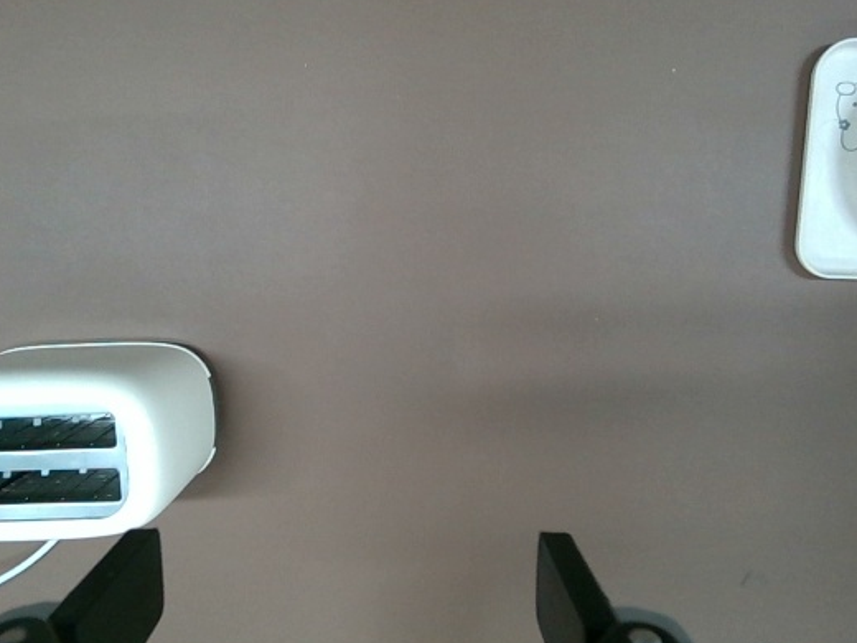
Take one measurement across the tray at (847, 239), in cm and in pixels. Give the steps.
Actual span: about 22.1 cm
Opposite edges: (853, 38), (853, 277)
Span in pixels = 277 - 38 = 239 px
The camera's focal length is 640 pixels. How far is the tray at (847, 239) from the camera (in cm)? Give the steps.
Distance = focal length * actual span / span in pixels = 640 * 22.1 / 239 = 59.2 cm
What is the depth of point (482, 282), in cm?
61.4
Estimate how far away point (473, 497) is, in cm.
63.8
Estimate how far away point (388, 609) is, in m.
0.65
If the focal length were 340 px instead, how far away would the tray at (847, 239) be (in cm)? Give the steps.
Distance = focal length * actual span / span in pixels = 340 * 22.1 / 239 = 31.4 cm
